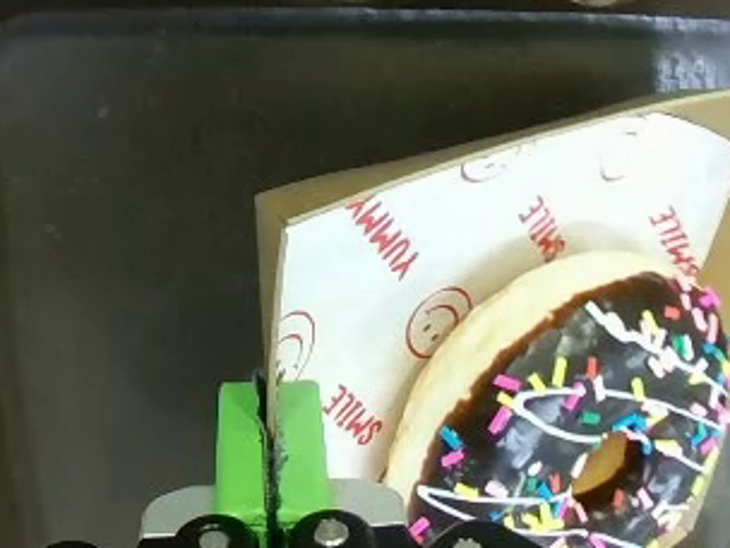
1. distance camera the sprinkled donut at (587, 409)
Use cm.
about 17.0 cm
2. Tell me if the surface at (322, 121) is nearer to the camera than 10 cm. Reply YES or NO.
NO
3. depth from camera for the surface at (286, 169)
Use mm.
about 213 mm
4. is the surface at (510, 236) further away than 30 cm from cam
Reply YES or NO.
NO
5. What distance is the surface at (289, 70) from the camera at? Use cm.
about 20.3 cm
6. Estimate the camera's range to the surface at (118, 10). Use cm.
about 19.0 cm
